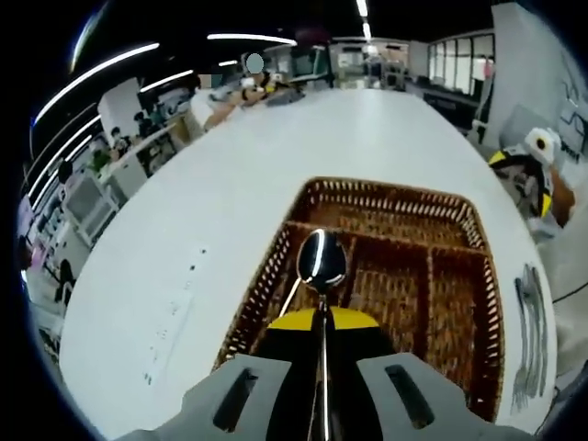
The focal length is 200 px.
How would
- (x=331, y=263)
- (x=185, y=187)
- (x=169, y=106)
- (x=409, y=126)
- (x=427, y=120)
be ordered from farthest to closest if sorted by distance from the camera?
(x=169, y=106) → (x=427, y=120) → (x=409, y=126) → (x=185, y=187) → (x=331, y=263)

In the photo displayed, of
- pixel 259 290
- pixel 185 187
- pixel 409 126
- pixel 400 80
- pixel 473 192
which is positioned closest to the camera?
pixel 259 290

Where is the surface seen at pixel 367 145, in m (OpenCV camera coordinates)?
(0.139, -0.204, 0.447)

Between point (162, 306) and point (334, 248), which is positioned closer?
point (334, 248)

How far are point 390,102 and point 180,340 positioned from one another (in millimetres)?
1207

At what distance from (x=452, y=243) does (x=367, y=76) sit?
5459mm

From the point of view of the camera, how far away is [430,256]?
0.170m

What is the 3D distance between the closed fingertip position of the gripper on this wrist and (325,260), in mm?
33

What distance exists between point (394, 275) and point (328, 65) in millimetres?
1700

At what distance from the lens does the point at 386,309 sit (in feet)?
0.589

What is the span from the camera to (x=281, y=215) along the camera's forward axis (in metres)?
0.303

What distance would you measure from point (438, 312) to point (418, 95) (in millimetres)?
2980

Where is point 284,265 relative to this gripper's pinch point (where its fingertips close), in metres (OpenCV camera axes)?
(-0.030, -0.005, 0.103)

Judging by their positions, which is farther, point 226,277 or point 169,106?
point 169,106

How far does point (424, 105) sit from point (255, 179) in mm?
1087

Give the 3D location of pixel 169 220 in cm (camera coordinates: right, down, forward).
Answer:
(-30.8, -1.2, 33.8)

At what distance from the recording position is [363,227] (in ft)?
0.859

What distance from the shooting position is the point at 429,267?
16.2 cm

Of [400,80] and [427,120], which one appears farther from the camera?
[400,80]

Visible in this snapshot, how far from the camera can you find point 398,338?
6.12 inches

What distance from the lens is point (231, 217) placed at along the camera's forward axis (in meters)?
0.315

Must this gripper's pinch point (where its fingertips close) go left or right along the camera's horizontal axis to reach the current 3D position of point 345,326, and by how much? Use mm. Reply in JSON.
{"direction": "right", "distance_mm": 18}

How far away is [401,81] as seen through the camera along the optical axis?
3.509 meters

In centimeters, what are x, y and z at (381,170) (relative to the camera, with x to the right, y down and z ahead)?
(14.0, -11.3, 36.3)

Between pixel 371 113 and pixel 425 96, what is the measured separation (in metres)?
2.171

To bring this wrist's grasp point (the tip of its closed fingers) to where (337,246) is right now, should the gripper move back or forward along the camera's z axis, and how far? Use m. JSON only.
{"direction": "forward", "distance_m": 0.023}

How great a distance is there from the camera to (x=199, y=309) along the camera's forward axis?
0.665 feet
